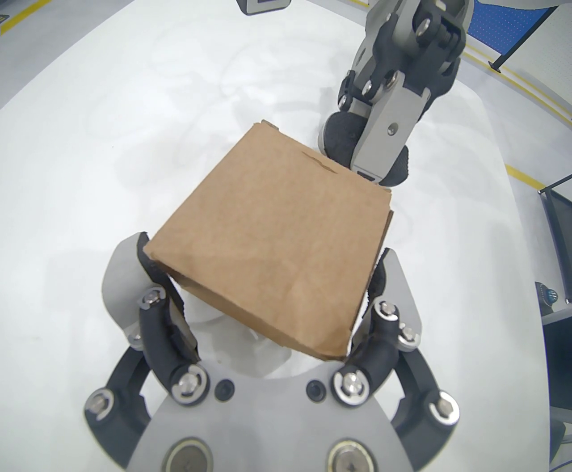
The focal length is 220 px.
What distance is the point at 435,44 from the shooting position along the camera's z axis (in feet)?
0.293

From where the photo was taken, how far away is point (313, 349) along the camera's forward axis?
0.076m

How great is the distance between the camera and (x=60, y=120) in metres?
0.167

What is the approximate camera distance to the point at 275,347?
14.6 centimetres

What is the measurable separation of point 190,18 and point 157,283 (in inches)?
13.94

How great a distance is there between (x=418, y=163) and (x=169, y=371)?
318mm

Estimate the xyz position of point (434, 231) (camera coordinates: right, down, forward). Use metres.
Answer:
(0.173, -0.009, 0.224)

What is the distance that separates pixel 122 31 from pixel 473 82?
2787 millimetres

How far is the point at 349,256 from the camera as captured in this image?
0.303ft

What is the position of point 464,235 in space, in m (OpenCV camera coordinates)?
(0.219, -0.005, 0.235)

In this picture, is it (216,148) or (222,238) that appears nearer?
(222,238)

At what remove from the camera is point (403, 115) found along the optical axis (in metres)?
0.106

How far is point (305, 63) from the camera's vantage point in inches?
10.78

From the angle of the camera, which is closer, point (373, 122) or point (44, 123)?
point (373, 122)

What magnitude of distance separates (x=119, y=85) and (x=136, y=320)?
234mm

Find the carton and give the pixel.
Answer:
(276,233)

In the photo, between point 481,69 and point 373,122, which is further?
point 481,69

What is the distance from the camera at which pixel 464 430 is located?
0.154 meters
